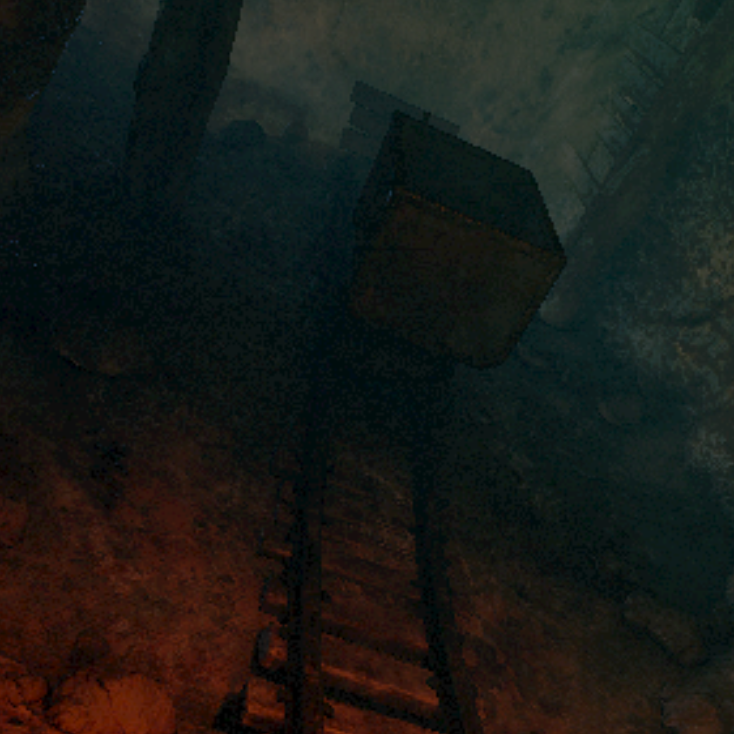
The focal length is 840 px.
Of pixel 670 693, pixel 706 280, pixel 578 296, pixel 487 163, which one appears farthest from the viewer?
pixel 578 296

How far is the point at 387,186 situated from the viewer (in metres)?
5.05

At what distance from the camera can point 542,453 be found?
6.07m

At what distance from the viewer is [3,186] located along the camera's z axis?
5.92 meters

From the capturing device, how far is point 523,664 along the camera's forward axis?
4.18 meters

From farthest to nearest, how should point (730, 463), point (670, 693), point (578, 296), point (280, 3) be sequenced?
point (280, 3), point (578, 296), point (730, 463), point (670, 693)

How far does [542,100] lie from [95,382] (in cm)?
859

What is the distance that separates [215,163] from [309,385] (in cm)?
378

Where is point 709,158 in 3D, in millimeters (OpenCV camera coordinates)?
(3124, -1807, 8580)

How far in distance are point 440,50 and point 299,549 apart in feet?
27.8

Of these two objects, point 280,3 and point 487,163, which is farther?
point 280,3

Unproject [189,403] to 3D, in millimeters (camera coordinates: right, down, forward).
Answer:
(-1052, 240, 4897)

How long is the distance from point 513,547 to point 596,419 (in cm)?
255

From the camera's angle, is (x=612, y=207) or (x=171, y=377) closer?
(x=171, y=377)

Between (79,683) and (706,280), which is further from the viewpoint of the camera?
(706,280)

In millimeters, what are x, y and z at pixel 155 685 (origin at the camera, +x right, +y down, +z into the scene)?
(-764, 1146, 2800)

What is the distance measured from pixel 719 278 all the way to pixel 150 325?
5.15 metres

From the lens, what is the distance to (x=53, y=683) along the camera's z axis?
9.50 ft

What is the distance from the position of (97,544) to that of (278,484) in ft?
4.30

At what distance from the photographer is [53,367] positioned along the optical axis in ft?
15.4

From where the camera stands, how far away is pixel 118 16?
37.2ft

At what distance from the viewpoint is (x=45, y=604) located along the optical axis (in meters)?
3.22

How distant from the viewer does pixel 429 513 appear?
4.79 meters
